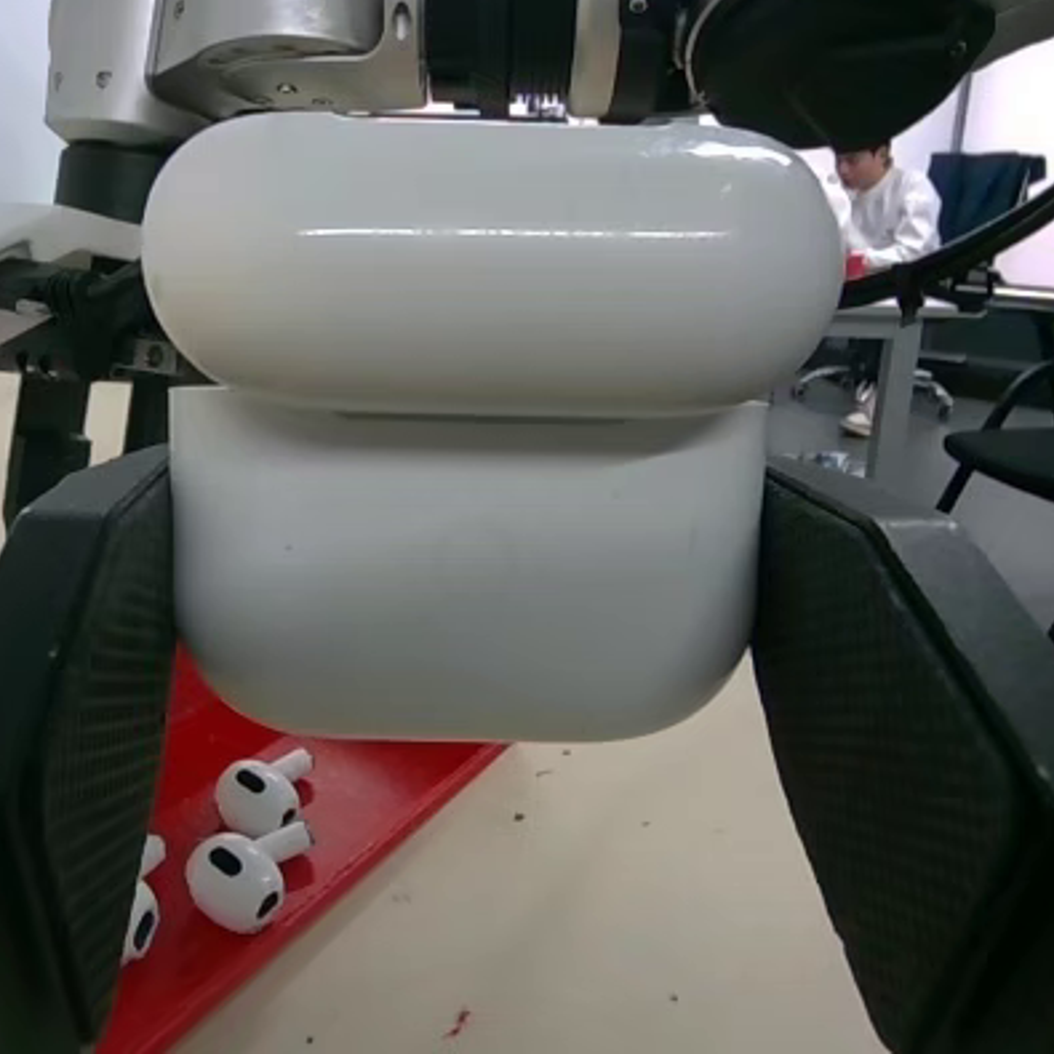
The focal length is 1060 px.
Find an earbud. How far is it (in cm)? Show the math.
Position in the image: (257, 793)
Edges: (216, 805), (295, 789)
Size in the image = sqrt((295 - 216)**2 + (805 - 789)**2) = 81 px
True size ~ 1.7 cm
Distance = focal length * true size / size in the image = 1060 * 1.7 / 81 = 22.2 cm
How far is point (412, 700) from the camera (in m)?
0.087
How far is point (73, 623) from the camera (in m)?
0.068
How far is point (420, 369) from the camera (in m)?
0.079
